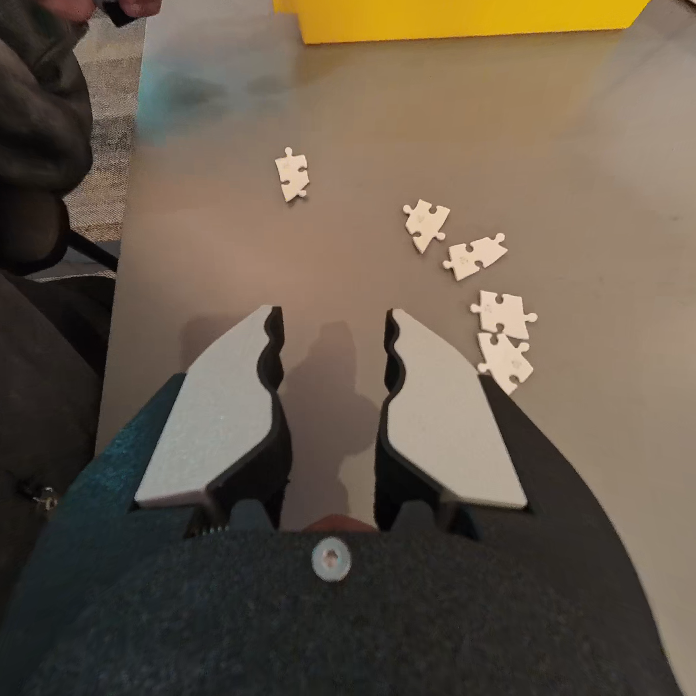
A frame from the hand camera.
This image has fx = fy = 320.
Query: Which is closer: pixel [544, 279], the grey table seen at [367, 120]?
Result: pixel [544, 279]
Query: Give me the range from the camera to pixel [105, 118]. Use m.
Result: 1.121 metres
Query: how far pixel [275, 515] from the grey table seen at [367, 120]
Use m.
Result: 0.290 metres
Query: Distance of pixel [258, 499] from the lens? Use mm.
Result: 72 millimetres
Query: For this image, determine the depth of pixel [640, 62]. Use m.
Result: 0.253 metres
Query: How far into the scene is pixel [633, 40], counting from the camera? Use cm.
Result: 25.8 centimetres
